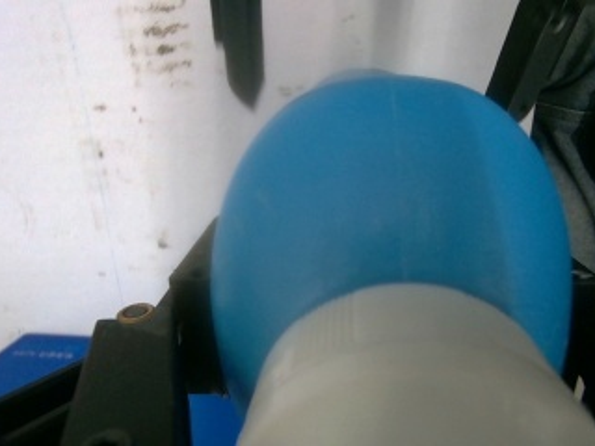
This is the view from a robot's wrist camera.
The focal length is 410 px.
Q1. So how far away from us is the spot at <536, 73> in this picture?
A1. Looking through the camera, the spot at <536, 73> is about 12.3 centimeters away.

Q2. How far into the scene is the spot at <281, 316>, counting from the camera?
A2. The camera's distance to the spot at <281, 316> comes out to 7.9 centimeters.

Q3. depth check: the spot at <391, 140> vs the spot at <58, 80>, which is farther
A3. Out of the spot at <391, 140> and the spot at <58, 80>, the one further from the camera is the spot at <58, 80>.

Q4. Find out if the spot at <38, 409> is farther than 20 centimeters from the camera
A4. No

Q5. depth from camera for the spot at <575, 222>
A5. The distance between the lens and the spot at <575, 222> is 35.1 centimeters.

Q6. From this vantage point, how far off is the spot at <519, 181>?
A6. In this image, the depth of the spot at <519, 181> is roughly 7.8 centimeters.

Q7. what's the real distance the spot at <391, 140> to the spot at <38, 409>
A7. The estimated distance from the spot at <38, 409> to the spot at <391, 140> is 8.6 centimeters.

